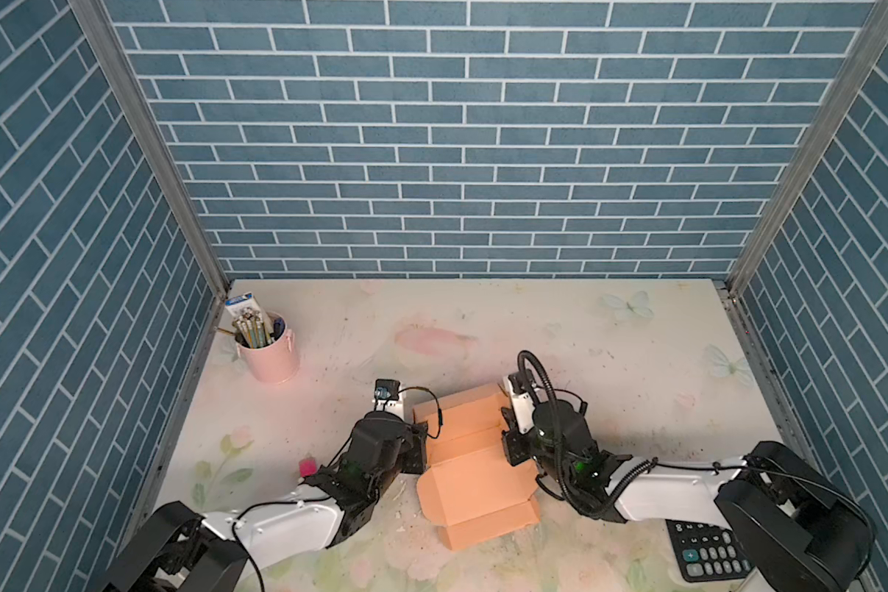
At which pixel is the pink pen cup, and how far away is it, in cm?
(282, 357), 101.2 cm
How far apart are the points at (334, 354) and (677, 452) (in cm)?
68.6
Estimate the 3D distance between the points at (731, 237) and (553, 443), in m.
0.754
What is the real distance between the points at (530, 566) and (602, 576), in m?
0.112
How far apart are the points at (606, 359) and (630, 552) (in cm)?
39.0
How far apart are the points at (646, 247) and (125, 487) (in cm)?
111.5
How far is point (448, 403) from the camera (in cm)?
87.5
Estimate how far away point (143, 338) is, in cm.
97.6
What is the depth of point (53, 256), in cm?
75.2
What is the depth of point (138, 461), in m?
0.959
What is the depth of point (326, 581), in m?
0.833
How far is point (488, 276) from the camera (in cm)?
125.5
